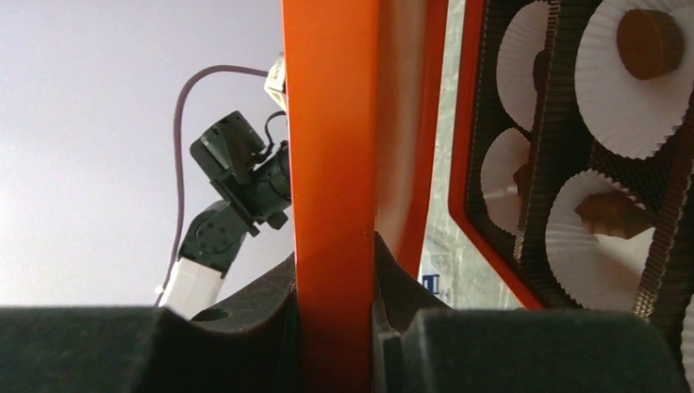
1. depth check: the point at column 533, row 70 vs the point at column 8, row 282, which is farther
Looks like the point at column 8, row 282.
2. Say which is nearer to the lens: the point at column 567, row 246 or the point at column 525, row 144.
The point at column 567, row 246 is nearer.
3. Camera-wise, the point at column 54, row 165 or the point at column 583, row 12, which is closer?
That would be the point at column 583, row 12.
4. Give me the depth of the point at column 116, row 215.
30.8 inches, roughly.
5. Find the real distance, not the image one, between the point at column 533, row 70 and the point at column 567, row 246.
approx 5.1 inches
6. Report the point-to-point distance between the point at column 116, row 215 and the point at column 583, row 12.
Best guess: 31.9 inches.
